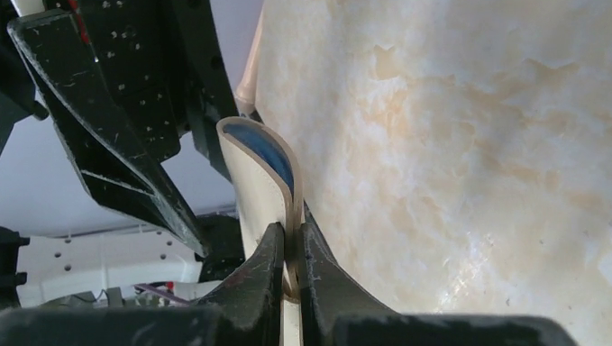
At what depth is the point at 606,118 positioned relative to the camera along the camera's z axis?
0.179m

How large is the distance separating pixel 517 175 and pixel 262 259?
183 millimetres

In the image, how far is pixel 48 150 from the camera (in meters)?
0.681

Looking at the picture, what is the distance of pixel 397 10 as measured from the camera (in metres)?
0.308

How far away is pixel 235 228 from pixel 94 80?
0.387 metres

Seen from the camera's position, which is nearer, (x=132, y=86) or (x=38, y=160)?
(x=132, y=86)

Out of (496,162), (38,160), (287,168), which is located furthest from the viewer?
(38,160)

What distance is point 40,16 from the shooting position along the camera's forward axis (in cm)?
15.9

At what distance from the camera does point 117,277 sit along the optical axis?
45.7 centimetres

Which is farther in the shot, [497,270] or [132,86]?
[497,270]

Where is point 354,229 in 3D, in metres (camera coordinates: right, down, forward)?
(0.052, 0.061, 0.420)

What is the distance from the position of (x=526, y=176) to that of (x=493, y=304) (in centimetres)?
9.1

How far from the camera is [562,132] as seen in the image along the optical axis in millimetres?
199

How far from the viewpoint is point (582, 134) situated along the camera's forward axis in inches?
7.47

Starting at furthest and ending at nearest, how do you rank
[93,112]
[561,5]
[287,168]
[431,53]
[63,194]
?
[63,194], [431,53], [561,5], [93,112], [287,168]

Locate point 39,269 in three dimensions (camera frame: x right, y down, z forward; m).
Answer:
(-0.290, 0.105, 0.417)

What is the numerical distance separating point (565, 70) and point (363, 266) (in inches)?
10.72

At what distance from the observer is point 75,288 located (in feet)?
1.442

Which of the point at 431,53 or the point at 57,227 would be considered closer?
the point at 431,53

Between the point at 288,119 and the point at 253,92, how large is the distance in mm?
176

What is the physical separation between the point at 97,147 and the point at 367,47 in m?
0.244

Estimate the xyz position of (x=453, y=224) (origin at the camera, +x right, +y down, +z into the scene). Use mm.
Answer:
(106, 37, 279)

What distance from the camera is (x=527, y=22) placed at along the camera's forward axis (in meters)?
0.209
